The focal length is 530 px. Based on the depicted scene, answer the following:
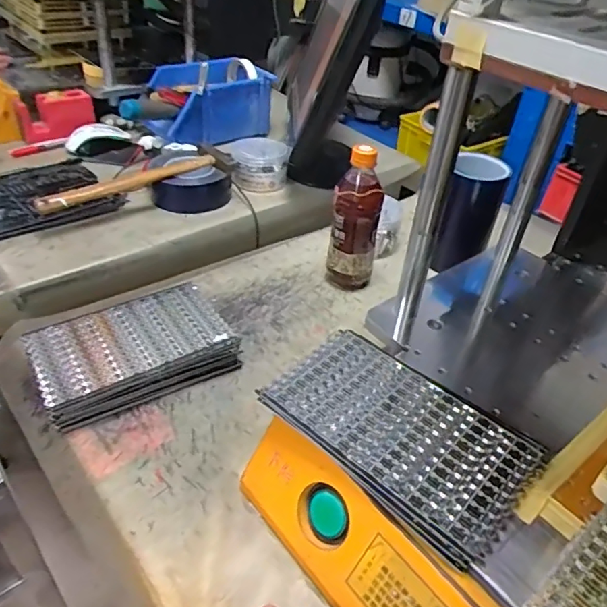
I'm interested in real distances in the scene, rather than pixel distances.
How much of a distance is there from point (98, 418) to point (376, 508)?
0.30 metres

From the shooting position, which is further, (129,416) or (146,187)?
(146,187)

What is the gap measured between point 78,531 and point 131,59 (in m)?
1.20

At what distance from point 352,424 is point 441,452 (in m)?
0.07

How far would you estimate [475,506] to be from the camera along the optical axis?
0.37m

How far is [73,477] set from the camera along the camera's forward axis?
0.49 meters

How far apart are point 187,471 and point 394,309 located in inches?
10.43

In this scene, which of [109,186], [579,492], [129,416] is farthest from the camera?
[109,186]

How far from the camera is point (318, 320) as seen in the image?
0.69m

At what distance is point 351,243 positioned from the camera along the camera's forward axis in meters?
0.69

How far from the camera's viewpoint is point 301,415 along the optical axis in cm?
42.7

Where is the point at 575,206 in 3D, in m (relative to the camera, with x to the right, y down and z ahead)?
(0.325, -0.116, 0.636)

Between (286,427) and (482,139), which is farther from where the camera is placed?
(482,139)

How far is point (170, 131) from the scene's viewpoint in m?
1.03

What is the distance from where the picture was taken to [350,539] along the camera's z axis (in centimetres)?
40.0

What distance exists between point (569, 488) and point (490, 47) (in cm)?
31.9

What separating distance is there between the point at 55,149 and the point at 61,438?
2.316 ft

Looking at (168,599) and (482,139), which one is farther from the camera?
(482,139)

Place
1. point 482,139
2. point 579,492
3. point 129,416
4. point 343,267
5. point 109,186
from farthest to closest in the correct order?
point 482,139
point 109,186
point 343,267
point 129,416
point 579,492

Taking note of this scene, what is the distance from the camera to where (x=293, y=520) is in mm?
434

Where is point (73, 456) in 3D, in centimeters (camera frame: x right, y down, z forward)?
(-21.7, 14.5, 50.4)

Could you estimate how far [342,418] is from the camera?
0.43 m

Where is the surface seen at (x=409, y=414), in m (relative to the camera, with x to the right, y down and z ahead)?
(0.086, 0.090, 0.434)
